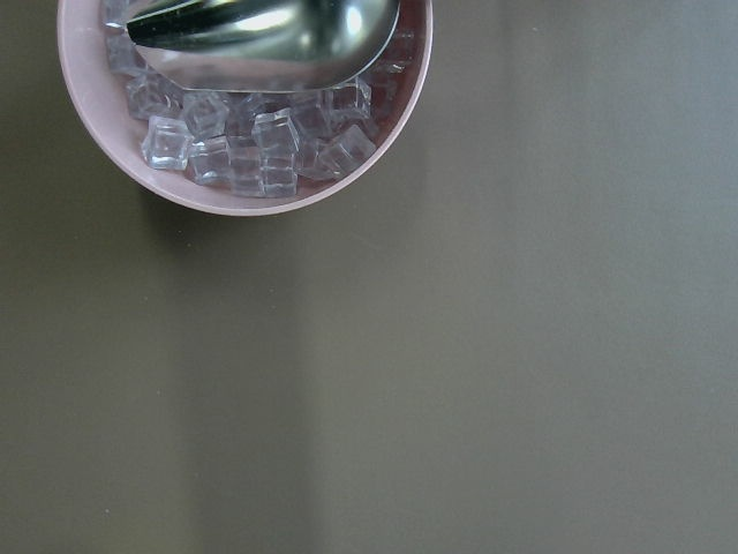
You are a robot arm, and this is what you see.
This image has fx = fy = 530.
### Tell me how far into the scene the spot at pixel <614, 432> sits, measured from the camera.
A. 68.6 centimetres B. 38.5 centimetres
B. 38.5 centimetres

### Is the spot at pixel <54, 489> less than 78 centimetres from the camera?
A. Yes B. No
A. Yes

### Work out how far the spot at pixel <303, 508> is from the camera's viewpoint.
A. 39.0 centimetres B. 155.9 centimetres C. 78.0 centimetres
A. 39.0 centimetres

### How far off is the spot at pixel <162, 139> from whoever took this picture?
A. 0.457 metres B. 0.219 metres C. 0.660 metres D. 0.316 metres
D. 0.316 metres

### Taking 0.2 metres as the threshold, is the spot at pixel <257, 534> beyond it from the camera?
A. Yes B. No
A. Yes

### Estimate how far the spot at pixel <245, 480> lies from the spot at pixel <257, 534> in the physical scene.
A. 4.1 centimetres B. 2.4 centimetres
A. 4.1 centimetres

